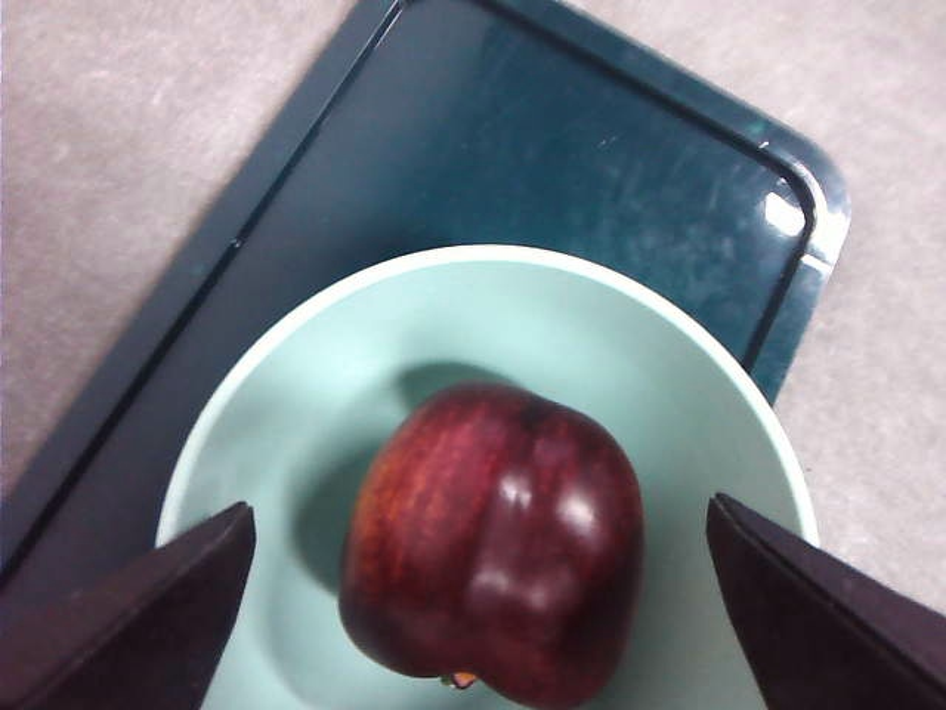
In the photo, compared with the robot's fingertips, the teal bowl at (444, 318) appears higher.
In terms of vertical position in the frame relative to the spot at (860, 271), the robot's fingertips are further down.
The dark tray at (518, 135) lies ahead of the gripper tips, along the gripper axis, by 0.112 m.
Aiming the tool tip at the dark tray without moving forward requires 0.009 m to the right and 0.062 m up.
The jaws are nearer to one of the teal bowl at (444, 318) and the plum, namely the plum.
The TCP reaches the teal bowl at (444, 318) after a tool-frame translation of 0.011 m to the left, 0.022 m up and 0.050 m forward.
